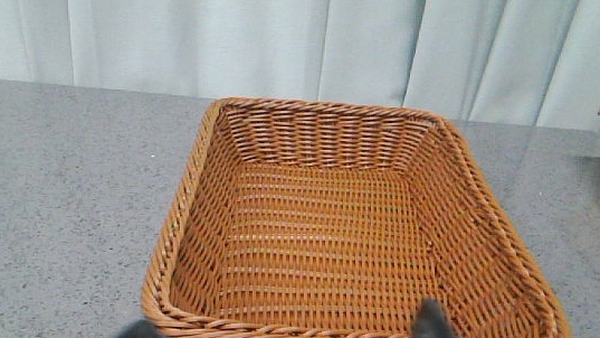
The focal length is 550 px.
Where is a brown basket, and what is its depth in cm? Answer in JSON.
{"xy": [322, 216], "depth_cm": 49.5}
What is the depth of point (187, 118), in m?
0.68
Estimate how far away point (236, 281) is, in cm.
40.7
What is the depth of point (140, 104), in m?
0.69
